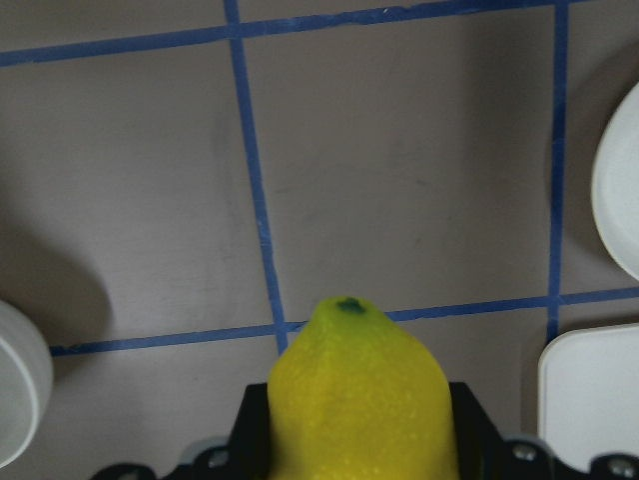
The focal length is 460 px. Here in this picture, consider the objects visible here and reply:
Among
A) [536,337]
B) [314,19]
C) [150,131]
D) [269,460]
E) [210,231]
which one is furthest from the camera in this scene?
[536,337]

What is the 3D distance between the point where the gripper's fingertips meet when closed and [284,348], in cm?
25.8

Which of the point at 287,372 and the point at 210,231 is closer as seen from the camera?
the point at 287,372

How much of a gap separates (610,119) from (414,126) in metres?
0.151

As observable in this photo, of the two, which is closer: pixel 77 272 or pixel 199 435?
pixel 77 272

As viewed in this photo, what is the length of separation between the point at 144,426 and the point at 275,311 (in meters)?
0.172

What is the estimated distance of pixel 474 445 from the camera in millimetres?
122

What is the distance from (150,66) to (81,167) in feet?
0.315

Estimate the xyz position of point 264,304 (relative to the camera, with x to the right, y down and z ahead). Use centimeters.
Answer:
(-4.9, 5.4, 39.9)

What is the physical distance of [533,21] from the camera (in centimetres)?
33.4

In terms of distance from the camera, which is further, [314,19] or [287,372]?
[314,19]

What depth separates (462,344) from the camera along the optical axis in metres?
0.414

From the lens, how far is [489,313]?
40.6cm

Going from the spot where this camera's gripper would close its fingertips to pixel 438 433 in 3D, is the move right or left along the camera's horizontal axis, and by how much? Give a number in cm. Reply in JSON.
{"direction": "right", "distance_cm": 2.3}

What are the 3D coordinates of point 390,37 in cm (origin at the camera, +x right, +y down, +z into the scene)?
(5.1, -14.8, 33.6)

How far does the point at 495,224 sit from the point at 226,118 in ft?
0.759

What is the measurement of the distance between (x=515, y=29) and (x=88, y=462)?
1.738 ft

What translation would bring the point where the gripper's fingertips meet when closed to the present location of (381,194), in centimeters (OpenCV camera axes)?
(3.7, -9.6, 21.1)

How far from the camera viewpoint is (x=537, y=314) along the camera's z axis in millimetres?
407

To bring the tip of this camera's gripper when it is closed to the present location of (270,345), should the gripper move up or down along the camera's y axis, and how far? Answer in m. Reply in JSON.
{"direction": "down", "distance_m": 0.034}

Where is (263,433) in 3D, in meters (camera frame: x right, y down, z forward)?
(-0.017, 0.055, 0.133)

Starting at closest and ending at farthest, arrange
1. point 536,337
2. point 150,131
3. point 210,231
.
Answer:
point 150,131
point 210,231
point 536,337

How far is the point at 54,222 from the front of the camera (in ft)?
1.225

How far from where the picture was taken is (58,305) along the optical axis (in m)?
0.395

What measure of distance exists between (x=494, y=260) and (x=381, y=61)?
186 millimetres

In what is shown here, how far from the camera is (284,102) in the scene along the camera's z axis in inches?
13.72

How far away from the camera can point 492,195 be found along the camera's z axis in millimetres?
373
